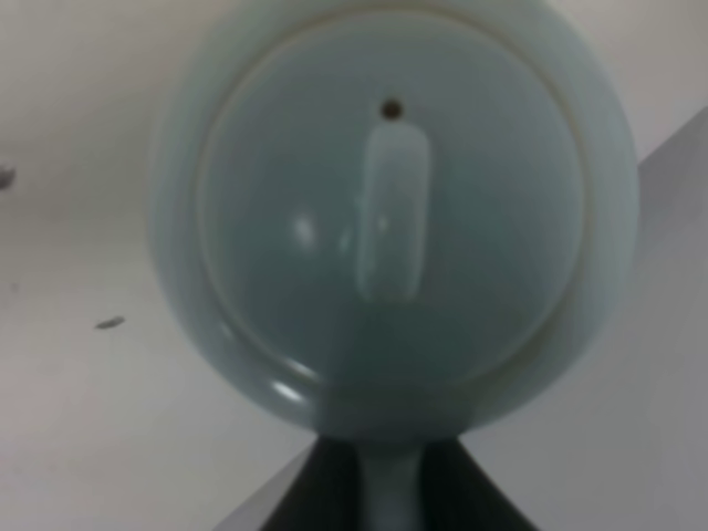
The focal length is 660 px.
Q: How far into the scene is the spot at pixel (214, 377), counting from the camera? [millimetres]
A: 355
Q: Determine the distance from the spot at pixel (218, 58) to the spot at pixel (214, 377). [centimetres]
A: 20.3
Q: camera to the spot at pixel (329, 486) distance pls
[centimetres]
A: 9.4
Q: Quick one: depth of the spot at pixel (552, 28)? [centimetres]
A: 23.3
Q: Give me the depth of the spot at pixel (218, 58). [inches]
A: 7.6
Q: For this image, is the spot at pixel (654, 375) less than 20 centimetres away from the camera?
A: No.
